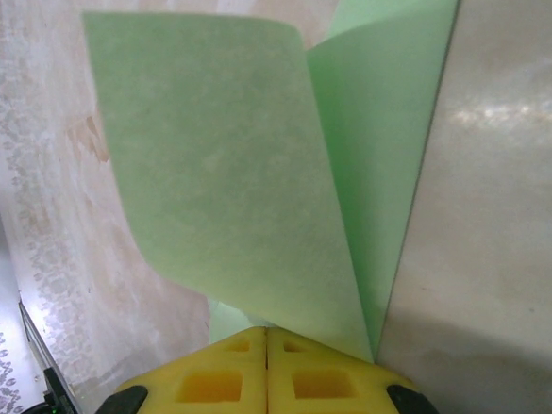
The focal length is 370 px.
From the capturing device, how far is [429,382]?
0.065m

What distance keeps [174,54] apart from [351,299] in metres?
0.055

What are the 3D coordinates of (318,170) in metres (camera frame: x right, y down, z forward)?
(0.008, -0.007, 0.067)

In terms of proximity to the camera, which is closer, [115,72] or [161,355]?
[115,72]

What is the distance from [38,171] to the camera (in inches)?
10.89

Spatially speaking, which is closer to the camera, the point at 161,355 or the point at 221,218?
the point at 221,218

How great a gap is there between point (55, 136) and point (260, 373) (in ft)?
0.685

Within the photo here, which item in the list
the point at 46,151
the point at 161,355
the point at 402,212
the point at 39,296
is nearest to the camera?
the point at 402,212

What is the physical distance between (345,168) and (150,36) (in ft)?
0.136

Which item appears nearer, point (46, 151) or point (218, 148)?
point (218, 148)

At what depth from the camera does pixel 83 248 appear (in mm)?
222

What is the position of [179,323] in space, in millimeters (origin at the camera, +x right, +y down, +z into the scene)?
(-36, 44, 139)

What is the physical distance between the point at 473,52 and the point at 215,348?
7.0 centimetres

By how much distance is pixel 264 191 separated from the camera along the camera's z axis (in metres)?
0.068

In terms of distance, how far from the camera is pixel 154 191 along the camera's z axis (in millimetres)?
71

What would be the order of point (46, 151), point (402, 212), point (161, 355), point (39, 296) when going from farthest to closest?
point (39, 296), point (46, 151), point (161, 355), point (402, 212)

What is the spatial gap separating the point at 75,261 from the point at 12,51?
0.154m

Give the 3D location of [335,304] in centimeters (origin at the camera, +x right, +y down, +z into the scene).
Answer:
(1.2, 1.9, 7.3)

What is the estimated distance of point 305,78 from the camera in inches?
2.54

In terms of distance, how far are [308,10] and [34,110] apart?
0.798 feet

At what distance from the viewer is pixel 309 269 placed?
0.236 ft

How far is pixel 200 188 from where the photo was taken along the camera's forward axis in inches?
2.71

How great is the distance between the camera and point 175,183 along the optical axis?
6.9 centimetres
